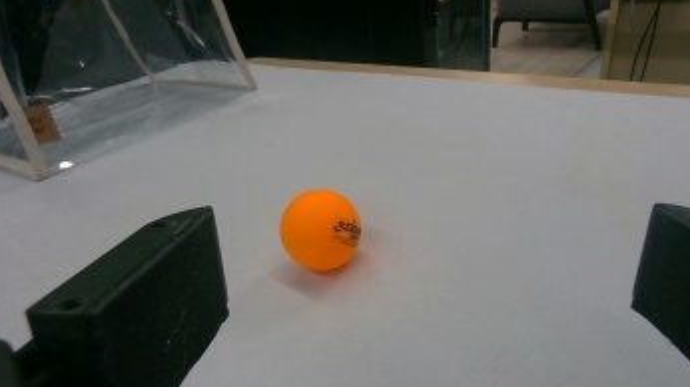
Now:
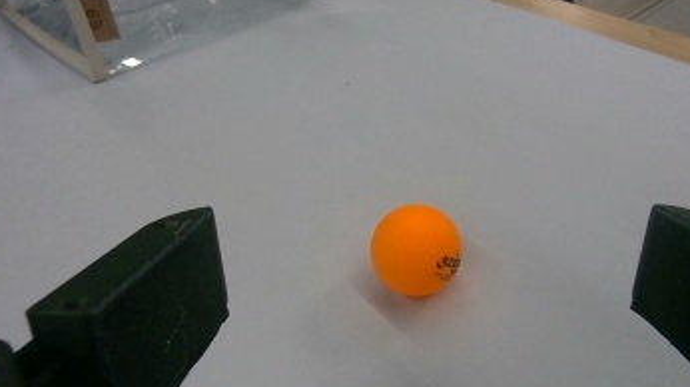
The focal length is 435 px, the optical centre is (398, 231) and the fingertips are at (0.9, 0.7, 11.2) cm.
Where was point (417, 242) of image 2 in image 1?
[315, 214]
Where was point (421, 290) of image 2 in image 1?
[328, 260]
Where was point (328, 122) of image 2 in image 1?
[251, 172]
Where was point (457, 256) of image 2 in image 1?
[354, 223]
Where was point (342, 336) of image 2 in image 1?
[262, 315]
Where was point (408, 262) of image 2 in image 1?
[310, 232]
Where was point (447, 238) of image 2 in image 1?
[343, 209]
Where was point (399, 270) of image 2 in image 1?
[304, 244]
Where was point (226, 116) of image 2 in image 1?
[159, 184]
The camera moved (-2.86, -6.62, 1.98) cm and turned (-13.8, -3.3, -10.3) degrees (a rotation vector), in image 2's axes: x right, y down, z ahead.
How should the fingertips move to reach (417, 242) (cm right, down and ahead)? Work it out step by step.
Same point in image 1: (315, 214)
Lens distortion: small
Corrected for the turn = (315, 214) rotated by (13.8, 3.3, 10.3) degrees = (352, 94)
Parallax in y = 94 − 242 = -148 px
Pixels from centre = 94 − 231 = -137 px
Depth = (focal length × move down − pixels from centre × move ahead) / parallax = (435 × (-6.62) − (-137) × 1.98) / (-148) = (-2879.7 − (-271.26)) / (-148) = -2608.44 / (-148) = 17.6 cm
Right of the camera = (x − centre x) × depth / focal length = (417 − 398) × 17.6 / 435 = 0.8 cm
Down from the camera = (y − centre y) × depth / focal length = (242 − 231) × 17.6 / 435 = 0.4 cm
Offset = (right, down, depth) − fingertips = (0.8, 0.4, 17.6) − (0.9, 0.7, 11.2) = (-0.1, -0.3, 6.4) cm
Between the fingers? no
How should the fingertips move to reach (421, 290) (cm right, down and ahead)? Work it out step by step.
Same point in image 1: (328, 260)
Lens distortion: small
Corrected for the turn = (328, 260) rotated by (13.8, 3.3, 10.3) degrees = (358, 144)
Parallax in y = 144 − 290 = -146 px
Pixels from centre = 144 − 231 = -87 px
Depth = (focal length × move down − pixels from centre × move ahead) / parallax = (435 × (-6.62) − (-87) × 1.98) / (-146) = (-2879.7 − (-172.26)) / (-146) = -2707.44 / (-146) = 18.5 cm
Right of the camera = (x − centre x) × depth / focal length = (421 − 398) × 18.5 / 435 = 1.0 cm
Down from the camera = (y − centre y) × depth / focal length = (290 − 231) × 18.5 / 435 = 2.5 cm
Offset = (right, down, depth) − fingertips = (1.0, 2.5, 18.5) − (0.9, 0.7, 11.2) = (0.1, 1.8, 7.3) cm
Between the fingers? no
